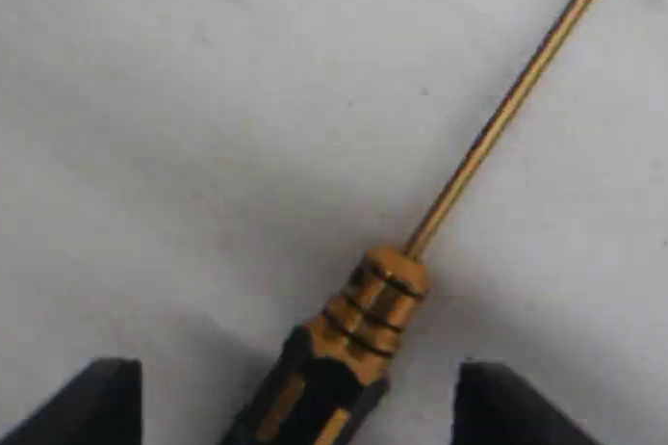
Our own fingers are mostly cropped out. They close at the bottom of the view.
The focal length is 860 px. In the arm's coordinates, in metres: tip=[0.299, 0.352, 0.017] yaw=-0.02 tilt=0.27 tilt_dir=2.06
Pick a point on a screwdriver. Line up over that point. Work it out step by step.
Screwdriver: at (327, 392)
Where the gripper would land: (309, 381)
Gap right in the image ≈ 0.003 m
Gap up in the image ≈ -0.002 m
Image right, in the arm's axes = (cos(yaw), sin(yaw)) = (cos(-0.02), sin(-0.02)) = (1.000, -0.020)
Image up, in the arm's axes = (-sin(yaw), cos(yaw)) = (0.020, 1.000)
Move = gap right · image right + gap up · image up = 0.003 · (1.000, -0.020) + (-0.002) · (0.020, 1.000) = (0.003, -0.002) m
Target = tip + move = (0.299, 0.352) + (0.003, -0.002) = (0.302, 0.350) m
Distance to move = √(0.003² + (-0.002)²) = 0.004 m
Already lined up (within 0.02 m)? 0.004 < 0.02, so yes
